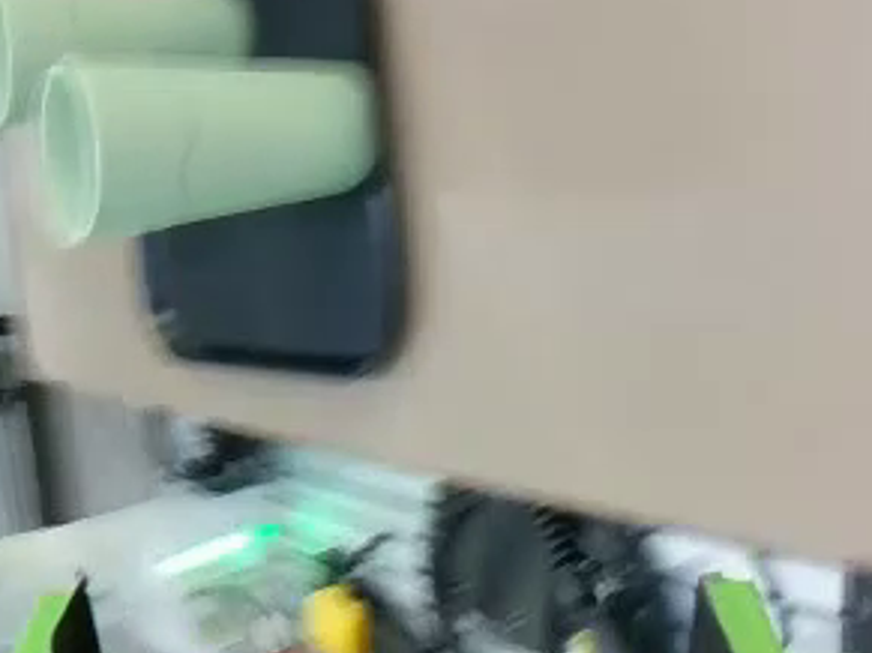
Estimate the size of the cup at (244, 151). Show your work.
Actual size ≈ 17.2 cm
Edge pixels: (43, 151), (376, 151)
Apparent size = 376 - 43 = 333 px
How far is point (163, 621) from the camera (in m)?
1.03
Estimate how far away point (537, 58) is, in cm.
45.7
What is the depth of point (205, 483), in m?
1.06
